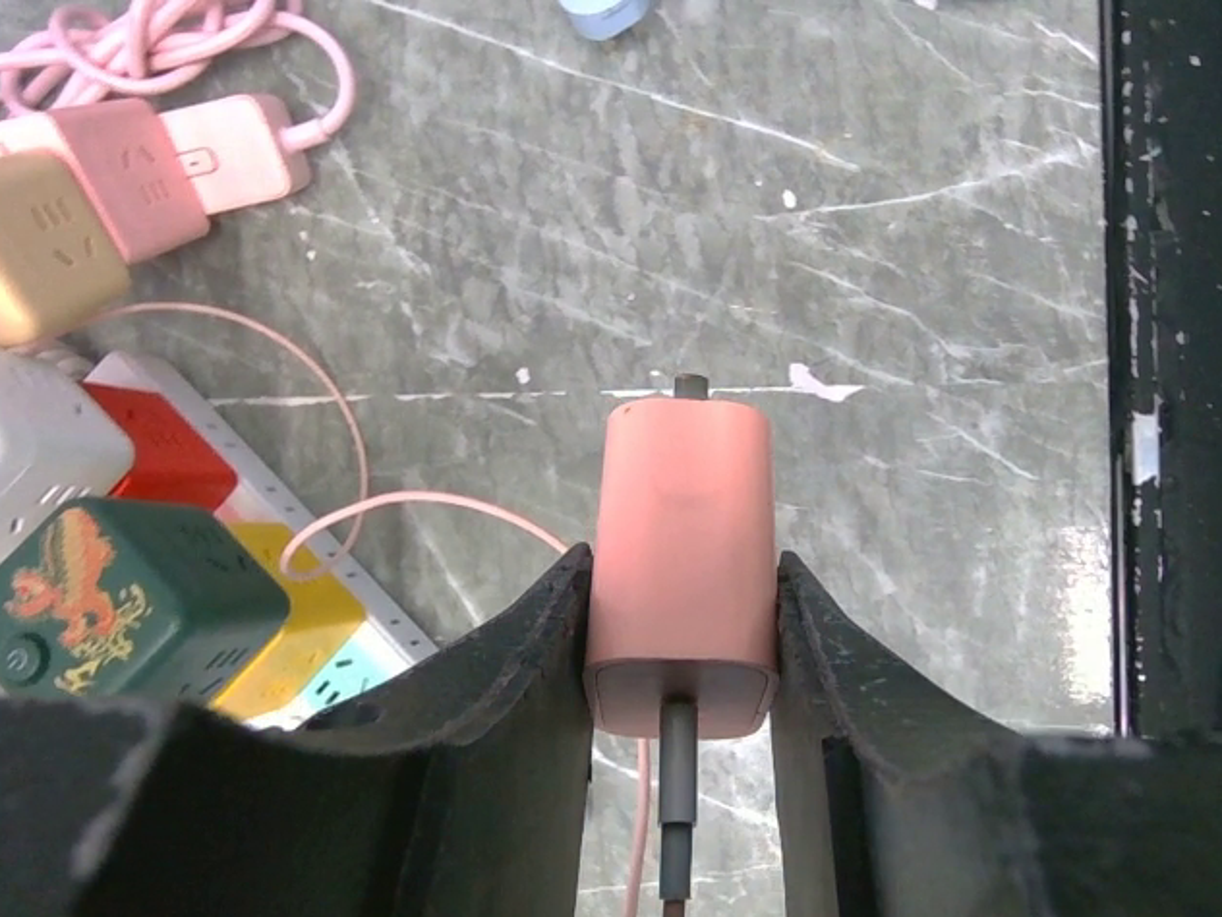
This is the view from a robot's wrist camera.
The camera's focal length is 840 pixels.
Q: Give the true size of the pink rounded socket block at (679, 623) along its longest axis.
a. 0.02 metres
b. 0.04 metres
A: b
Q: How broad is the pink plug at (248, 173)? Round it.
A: 0.05 metres
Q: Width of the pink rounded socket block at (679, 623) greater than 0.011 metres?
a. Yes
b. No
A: a
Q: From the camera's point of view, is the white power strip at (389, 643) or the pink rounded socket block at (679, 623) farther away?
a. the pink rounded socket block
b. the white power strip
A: b
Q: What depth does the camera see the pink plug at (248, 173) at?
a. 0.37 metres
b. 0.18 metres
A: a
